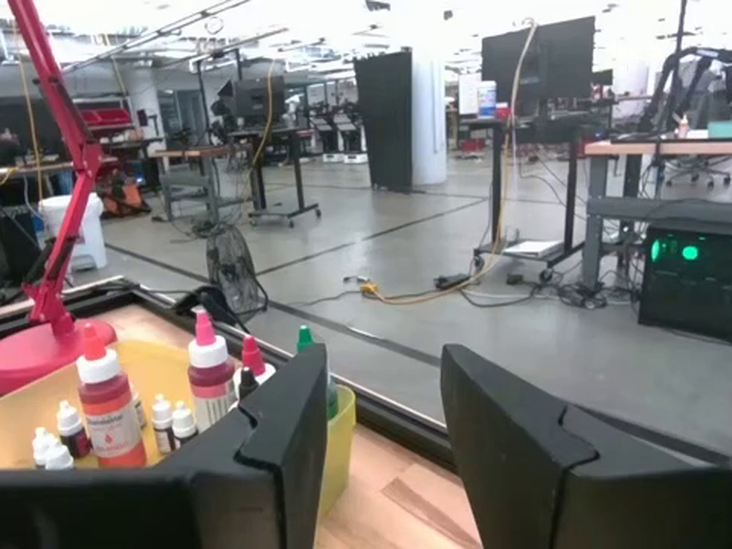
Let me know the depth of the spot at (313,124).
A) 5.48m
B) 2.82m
A)
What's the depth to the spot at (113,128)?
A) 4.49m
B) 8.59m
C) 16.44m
A)
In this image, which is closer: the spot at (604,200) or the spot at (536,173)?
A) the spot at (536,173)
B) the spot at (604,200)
B)
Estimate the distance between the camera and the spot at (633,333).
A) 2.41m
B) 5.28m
A)
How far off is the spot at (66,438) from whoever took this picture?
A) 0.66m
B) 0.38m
B)
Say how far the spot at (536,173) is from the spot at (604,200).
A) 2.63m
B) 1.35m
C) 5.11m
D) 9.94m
A)
